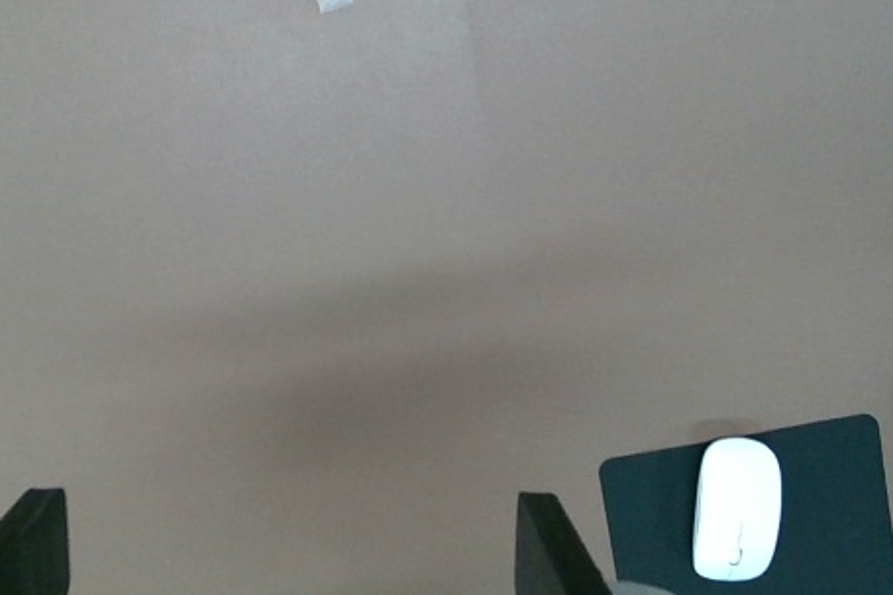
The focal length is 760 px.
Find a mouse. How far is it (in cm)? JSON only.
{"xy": [738, 505], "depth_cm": 54.9}
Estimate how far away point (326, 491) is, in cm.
58.7
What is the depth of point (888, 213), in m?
0.534
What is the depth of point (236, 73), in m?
0.547
